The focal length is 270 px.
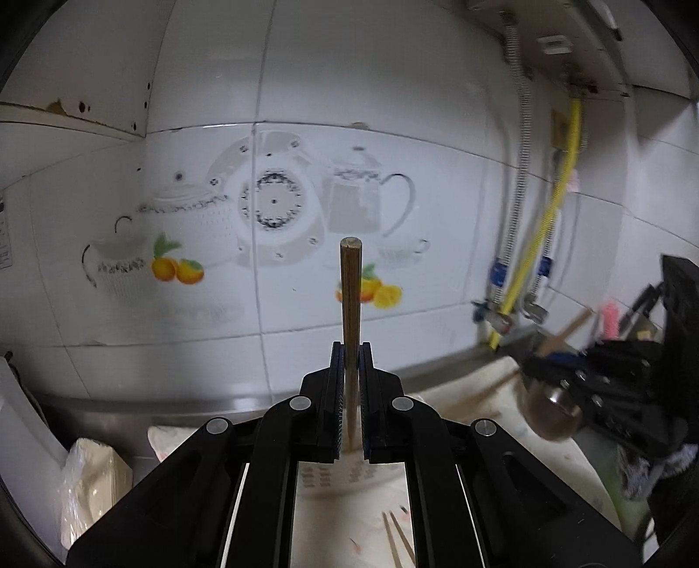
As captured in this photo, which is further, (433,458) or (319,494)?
(319,494)

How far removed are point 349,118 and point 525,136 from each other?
263 millimetres

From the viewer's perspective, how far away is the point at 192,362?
303 millimetres

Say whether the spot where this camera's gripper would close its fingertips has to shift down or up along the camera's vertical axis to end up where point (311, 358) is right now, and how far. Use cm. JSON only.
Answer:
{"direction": "down", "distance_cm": 7.5}

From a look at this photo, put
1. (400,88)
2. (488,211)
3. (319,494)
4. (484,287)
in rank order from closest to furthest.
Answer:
(400,88) < (319,494) < (488,211) < (484,287)

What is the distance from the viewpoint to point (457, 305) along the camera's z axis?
44.2 centimetres

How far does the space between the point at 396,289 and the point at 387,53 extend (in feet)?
1.062

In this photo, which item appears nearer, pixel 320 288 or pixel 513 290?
pixel 320 288

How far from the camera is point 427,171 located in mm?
323

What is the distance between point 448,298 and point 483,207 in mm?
160

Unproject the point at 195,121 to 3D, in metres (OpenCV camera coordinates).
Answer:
(-0.161, -0.165, 0.205)

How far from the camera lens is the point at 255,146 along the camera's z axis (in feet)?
0.792

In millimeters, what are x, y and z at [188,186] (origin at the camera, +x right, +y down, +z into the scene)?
(-170, -100, 230)

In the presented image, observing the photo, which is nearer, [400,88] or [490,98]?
[400,88]

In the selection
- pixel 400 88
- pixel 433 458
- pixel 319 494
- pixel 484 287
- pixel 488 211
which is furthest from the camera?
pixel 484 287

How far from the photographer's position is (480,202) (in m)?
0.376

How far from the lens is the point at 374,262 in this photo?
13.66 inches

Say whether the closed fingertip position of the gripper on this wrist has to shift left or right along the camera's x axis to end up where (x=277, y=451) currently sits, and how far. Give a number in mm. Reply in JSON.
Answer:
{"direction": "left", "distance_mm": 18}

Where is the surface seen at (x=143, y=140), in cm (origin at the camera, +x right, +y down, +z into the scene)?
(-21.8, -14.8, 18.8)

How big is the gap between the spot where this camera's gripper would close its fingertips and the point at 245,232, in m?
0.204

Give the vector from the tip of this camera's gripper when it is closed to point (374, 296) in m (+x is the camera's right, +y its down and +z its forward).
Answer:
(0.030, -0.015, 0.238)

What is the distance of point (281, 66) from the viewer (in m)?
0.213

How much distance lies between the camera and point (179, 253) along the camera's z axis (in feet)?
0.825

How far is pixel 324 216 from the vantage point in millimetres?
300

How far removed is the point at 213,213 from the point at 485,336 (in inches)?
21.17

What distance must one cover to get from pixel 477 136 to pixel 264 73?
0.998 ft

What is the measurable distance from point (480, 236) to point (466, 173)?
0.110m
